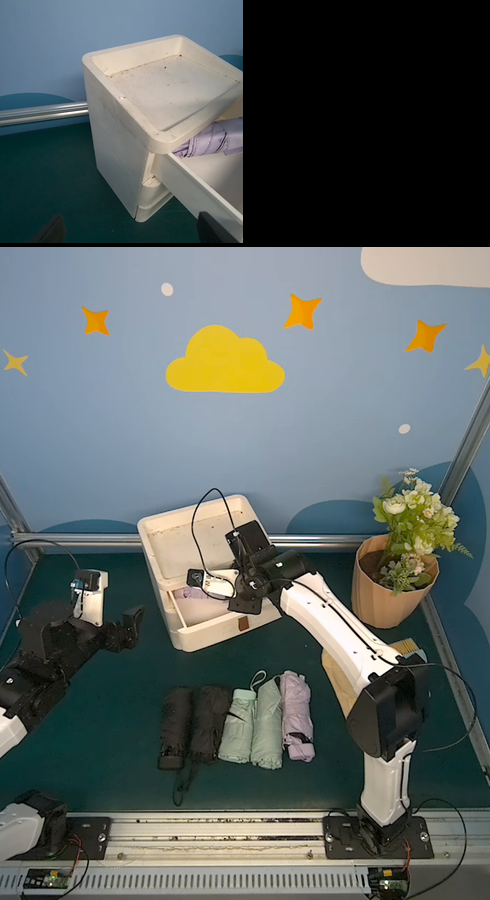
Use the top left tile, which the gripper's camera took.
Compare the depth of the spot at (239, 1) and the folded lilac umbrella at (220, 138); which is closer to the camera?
the folded lilac umbrella at (220, 138)
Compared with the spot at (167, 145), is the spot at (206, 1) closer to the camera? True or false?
false
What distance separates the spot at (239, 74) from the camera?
~286 millimetres
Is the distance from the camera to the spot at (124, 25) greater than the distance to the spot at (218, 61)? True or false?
true
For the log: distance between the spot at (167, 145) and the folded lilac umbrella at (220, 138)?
~93 millimetres
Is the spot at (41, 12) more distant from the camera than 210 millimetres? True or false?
true
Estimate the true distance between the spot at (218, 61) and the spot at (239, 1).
~292 millimetres
